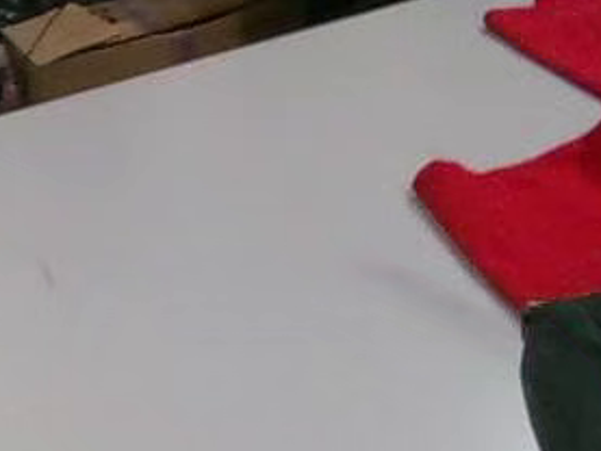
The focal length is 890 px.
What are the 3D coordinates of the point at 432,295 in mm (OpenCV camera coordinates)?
(57, 31, 397)

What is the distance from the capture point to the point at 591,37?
65.4cm

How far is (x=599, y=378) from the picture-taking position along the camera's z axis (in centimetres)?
8.6

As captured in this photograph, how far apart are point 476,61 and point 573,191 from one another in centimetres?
21.5

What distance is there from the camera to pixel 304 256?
0.432m

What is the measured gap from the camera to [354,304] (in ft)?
1.292

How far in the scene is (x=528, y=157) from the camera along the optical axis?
0.510m

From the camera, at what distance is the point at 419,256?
0.426 m

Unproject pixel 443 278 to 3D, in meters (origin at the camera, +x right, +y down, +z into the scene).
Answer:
(0.063, 0.024, 0.407)

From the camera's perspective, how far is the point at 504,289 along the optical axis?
39.3 centimetres

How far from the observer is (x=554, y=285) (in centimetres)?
39.0

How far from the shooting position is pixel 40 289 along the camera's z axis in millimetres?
421

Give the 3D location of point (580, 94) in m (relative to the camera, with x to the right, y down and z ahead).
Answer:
(0.174, -0.082, 0.586)
